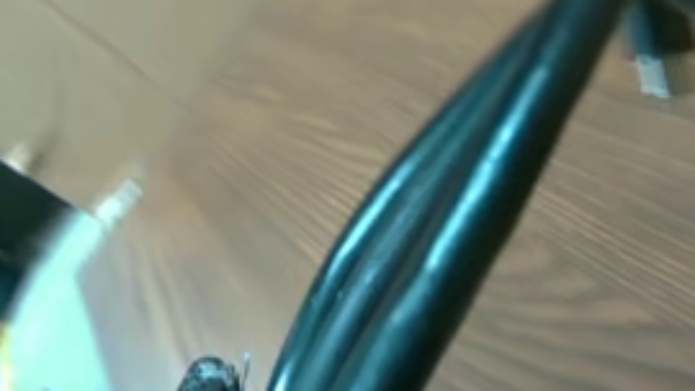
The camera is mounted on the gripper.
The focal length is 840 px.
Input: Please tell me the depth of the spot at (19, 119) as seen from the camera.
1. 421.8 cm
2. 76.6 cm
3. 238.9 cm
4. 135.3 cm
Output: 2
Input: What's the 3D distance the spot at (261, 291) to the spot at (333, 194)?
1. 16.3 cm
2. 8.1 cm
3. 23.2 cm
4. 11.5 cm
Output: 2
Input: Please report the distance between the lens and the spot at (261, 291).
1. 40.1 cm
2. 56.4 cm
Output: 2
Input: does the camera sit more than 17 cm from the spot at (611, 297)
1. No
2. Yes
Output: 2
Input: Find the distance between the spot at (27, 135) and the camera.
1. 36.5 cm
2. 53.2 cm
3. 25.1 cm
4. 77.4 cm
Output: 4
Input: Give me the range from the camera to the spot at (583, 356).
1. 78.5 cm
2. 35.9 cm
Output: 2
